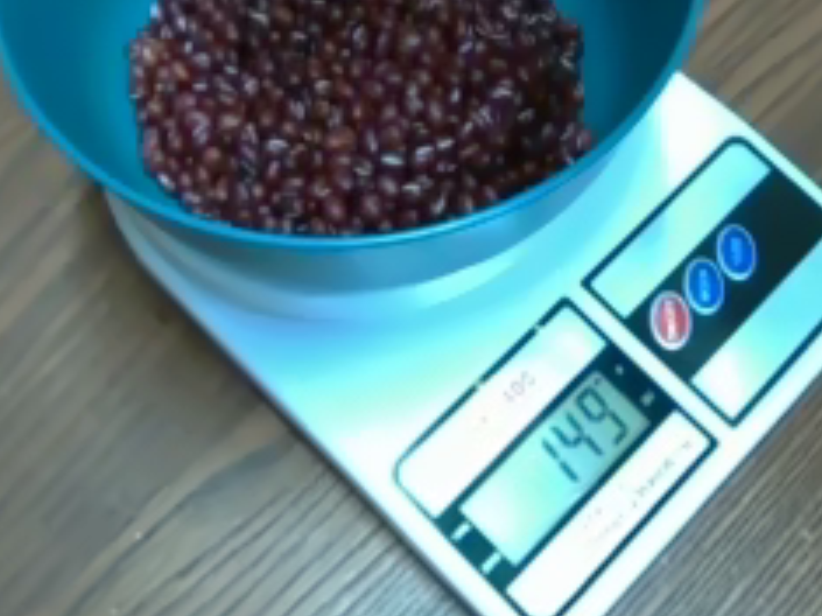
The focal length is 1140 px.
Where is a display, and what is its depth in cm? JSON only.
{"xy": [561, 460], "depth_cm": 29.3}
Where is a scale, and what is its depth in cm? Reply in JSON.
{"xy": [536, 397], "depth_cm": 29.8}
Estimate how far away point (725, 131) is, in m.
0.333
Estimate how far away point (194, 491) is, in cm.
30.6
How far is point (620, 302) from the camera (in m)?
0.309
